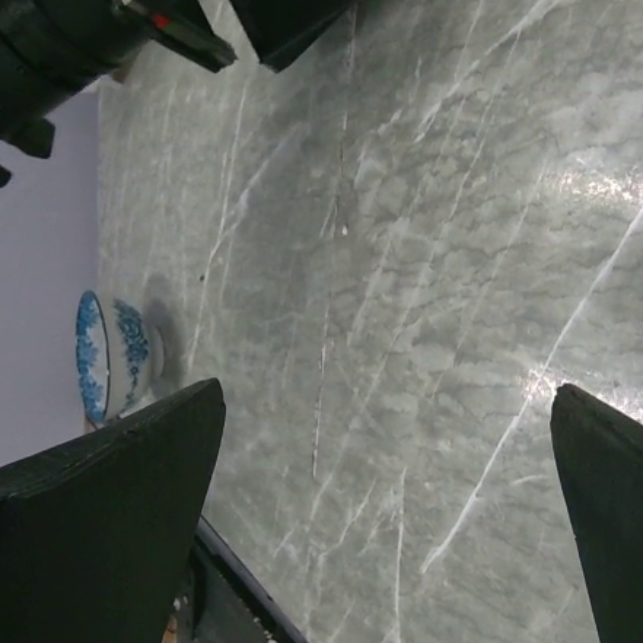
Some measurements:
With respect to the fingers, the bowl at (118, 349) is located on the left.
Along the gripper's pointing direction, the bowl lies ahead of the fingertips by 203 mm.
